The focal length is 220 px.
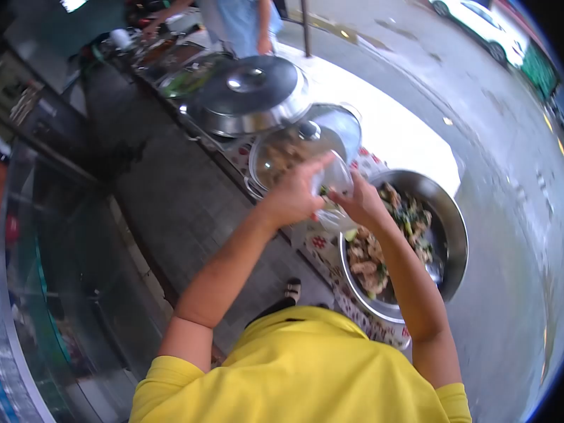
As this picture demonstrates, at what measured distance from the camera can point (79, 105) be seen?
1.702 metres

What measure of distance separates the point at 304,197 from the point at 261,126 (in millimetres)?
412

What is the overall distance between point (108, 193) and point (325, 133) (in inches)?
71.48

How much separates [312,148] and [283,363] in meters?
0.479

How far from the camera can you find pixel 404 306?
27.9cm

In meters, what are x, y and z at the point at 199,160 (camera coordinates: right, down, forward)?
(-0.659, -0.419, 1.637)

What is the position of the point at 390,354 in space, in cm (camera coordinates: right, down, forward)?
(14.1, 17.2, 20.1)

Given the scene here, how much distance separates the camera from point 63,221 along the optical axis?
127.1 centimetres

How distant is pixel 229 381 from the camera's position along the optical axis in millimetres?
160

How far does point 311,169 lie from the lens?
0.989 feet

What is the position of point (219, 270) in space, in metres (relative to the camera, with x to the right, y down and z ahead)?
(-0.085, 0.081, 0.280)

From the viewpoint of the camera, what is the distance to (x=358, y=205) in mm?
334

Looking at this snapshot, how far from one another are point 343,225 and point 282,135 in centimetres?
28.1

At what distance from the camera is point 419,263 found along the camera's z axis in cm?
27.3

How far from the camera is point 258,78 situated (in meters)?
0.543

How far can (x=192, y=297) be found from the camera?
274 millimetres

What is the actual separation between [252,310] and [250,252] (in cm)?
111.2
